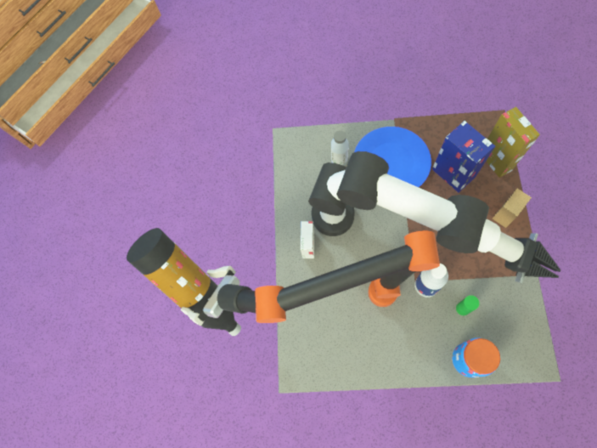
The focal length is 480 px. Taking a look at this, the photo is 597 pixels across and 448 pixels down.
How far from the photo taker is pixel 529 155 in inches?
82.59

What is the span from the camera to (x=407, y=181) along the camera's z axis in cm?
125.7

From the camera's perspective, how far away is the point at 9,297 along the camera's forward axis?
2052mm

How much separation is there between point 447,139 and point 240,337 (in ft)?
3.904

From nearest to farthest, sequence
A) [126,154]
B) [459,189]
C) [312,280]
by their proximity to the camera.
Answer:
[312,280] → [459,189] → [126,154]

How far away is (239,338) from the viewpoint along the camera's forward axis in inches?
75.76

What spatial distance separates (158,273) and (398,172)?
26.60 inches

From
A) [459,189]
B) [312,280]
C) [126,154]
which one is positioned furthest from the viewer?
[126,154]

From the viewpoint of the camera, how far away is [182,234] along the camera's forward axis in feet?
6.865

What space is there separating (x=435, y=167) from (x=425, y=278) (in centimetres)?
33.5

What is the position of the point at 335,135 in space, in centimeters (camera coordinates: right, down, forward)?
(9.2, -21.8, 118.3)

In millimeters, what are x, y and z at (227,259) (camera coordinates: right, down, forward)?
(-302, 152, 2039)

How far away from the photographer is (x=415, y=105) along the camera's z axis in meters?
2.222

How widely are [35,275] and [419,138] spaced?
5.645 ft

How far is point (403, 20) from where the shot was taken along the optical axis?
238.9 cm

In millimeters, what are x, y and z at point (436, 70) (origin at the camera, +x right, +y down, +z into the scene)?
(654, -726, 2277)

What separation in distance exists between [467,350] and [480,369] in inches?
1.70

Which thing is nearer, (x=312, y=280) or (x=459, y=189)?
(x=312, y=280)

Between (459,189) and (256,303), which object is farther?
(459,189)

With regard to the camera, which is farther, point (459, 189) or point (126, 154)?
point (126, 154)

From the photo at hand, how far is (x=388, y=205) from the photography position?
0.965 meters

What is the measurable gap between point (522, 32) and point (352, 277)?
2.050 m

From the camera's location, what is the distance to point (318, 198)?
1.039 metres
